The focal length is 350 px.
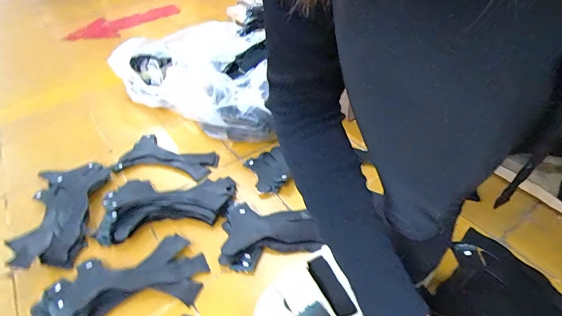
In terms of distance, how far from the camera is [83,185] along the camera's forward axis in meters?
0.632

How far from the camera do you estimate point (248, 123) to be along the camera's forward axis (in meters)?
0.659

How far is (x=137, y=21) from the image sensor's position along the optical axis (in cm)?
145.8

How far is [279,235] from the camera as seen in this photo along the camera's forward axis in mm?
533

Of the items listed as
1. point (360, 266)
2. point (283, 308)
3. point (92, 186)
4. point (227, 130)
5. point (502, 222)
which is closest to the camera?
point (360, 266)

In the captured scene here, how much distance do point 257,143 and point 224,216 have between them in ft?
0.606

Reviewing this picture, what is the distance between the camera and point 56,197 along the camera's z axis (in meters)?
0.614

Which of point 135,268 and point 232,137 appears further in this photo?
point 232,137

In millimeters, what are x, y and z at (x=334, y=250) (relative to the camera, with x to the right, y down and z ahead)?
(53, 92, 349)

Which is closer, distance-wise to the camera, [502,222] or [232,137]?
[502,222]

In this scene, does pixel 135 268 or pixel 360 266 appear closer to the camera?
pixel 360 266

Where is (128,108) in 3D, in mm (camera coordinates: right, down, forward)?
(-382, -124, 876)

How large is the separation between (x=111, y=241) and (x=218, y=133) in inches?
11.73

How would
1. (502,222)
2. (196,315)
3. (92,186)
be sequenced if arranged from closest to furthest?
(196,315) < (502,222) < (92,186)

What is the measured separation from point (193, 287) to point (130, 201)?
0.187 meters

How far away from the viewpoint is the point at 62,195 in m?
0.618

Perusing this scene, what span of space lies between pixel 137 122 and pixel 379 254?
30.53 inches

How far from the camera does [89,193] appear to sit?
0.618 meters

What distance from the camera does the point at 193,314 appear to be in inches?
18.14

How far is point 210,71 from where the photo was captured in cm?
85.6

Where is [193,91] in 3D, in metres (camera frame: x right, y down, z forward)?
(-0.208, -0.159, 0.827)

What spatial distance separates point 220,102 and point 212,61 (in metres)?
0.232

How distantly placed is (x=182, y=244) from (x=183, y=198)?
0.083 meters
